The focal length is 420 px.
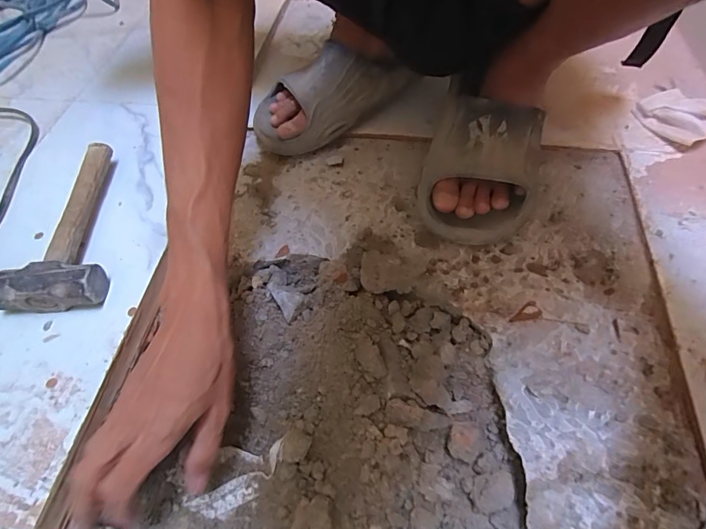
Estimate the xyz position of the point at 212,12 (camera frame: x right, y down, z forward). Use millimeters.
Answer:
(-111, -199, 317)

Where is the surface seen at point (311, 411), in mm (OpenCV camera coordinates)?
(-41, 140, 403)

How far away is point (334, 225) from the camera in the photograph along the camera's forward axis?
498 millimetres

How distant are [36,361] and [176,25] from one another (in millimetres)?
321

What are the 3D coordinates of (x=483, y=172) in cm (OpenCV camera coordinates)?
(13.9, -10.1, 47.5)

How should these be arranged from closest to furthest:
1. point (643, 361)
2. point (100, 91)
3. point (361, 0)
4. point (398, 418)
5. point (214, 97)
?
point (214, 97) → point (398, 418) → point (643, 361) → point (361, 0) → point (100, 91)

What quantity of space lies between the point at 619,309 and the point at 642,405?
0.092m

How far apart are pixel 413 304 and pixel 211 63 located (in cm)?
30.3

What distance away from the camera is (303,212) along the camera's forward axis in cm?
51.0

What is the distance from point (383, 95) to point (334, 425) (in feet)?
1.366

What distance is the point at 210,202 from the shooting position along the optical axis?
33.4 centimetres

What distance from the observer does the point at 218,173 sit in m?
0.338

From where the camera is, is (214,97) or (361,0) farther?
(361,0)

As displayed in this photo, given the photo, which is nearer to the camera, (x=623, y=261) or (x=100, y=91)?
(x=623, y=261)

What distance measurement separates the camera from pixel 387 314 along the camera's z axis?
0.439 m

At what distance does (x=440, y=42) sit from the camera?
43.1 centimetres

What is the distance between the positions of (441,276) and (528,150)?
175 millimetres

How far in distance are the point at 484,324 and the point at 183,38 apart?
0.368m

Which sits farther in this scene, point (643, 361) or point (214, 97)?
point (643, 361)

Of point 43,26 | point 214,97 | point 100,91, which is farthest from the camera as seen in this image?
point 43,26

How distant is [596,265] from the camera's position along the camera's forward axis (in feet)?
1.543

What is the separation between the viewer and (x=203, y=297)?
0.328 m

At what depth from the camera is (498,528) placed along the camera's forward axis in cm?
36.3
